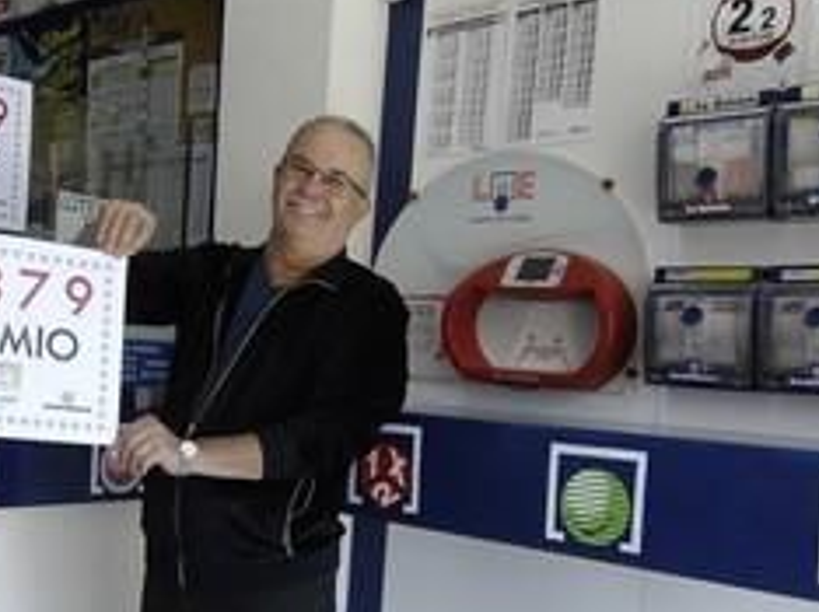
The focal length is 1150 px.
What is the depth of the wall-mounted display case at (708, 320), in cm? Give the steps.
Edges: (701, 266), (701, 388)
True size ≈ 18.8 cm
Size in the image = 388 − 266 = 122 px
Depth = focal length × true size ÷ size in the image = 1150 × 18.8 ÷ 122 = 177.2 cm
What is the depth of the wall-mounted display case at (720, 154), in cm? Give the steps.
Edges: (714, 104), (714, 219)
True size ≈ 17.5 cm
Size in the image = 219 − 104 = 115 px
Depth = focal length × true size ÷ size in the image = 1150 × 17.5 ÷ 115 = 175.0 cm
